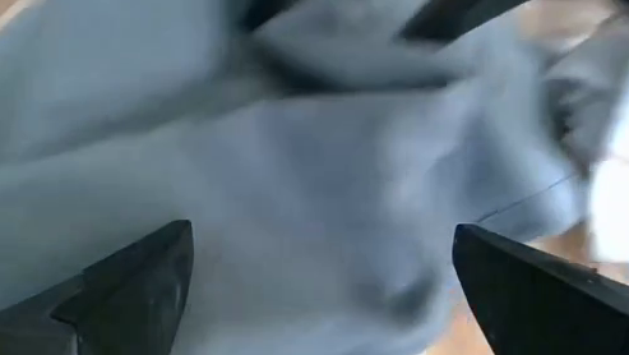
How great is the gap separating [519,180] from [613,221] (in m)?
0.05

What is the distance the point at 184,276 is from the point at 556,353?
77 millimetres

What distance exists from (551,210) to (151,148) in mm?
154

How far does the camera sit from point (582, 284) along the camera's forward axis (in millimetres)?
75

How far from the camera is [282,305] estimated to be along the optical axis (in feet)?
0.40

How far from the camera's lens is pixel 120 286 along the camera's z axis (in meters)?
0.07

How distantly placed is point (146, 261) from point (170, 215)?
1.58 inches

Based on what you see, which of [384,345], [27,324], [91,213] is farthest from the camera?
[384,345]

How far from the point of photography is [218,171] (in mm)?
128

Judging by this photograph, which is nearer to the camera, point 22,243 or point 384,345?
point 22,243

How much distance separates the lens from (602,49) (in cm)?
19.4

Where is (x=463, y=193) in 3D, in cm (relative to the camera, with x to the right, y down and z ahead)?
(5.7, 0.6, 16.3)

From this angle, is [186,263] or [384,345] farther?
[384,345]

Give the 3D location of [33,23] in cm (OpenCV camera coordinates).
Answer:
(-8.4, -4.6, 11.7)

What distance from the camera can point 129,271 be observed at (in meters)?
0.07

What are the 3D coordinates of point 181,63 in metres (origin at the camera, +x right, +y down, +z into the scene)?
(-0.044, -0.038, 0.135)

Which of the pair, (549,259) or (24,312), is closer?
(24,312)

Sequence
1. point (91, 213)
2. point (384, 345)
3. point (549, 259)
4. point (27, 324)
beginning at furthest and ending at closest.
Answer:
point (384, 345)
point (91, 213)
point (549, 259)
point (27, 324)

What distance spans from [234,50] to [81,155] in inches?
2.44

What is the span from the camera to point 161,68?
0.431ft

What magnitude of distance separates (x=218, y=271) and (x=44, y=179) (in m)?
0.05

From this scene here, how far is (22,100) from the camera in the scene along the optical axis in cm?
11.2

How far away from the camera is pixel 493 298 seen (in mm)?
94
